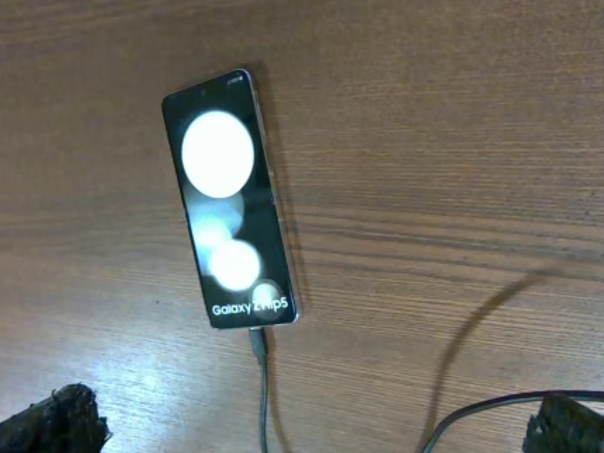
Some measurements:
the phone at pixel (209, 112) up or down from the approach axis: up
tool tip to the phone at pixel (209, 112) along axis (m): 0.234
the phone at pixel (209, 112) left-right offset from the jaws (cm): 7.4 to the left
